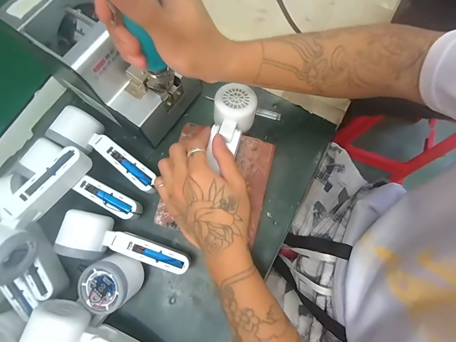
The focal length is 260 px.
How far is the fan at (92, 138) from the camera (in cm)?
35.6
